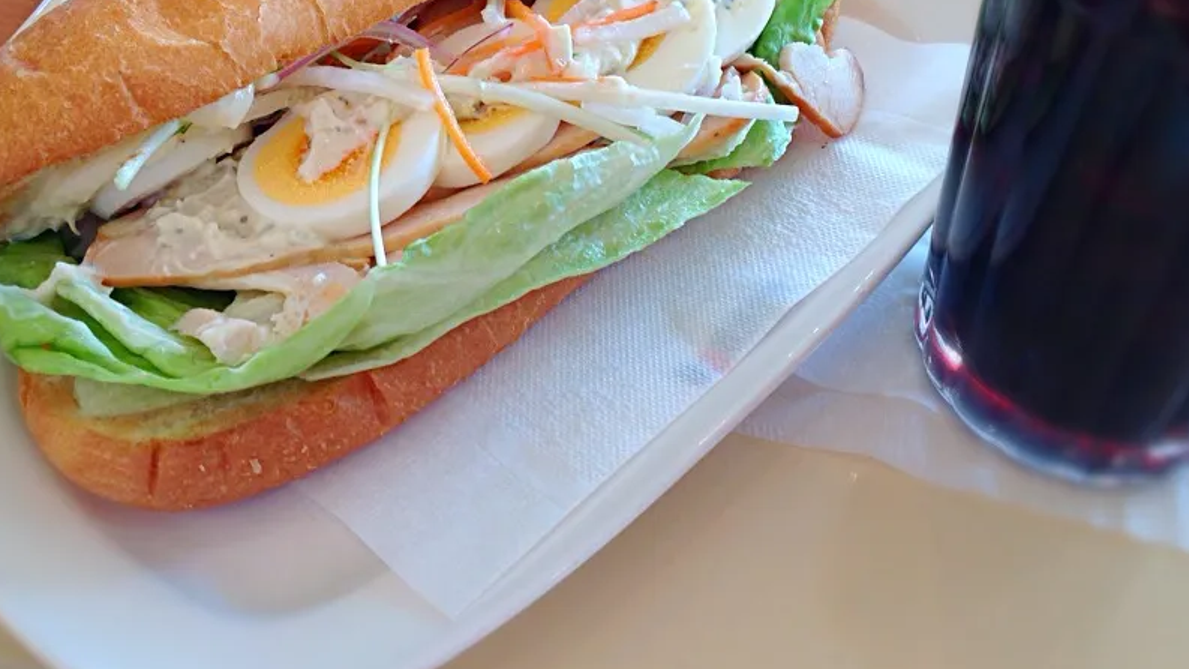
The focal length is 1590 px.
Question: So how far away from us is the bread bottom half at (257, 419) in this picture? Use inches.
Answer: 11.1

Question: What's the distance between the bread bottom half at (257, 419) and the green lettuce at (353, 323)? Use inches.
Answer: 1.0

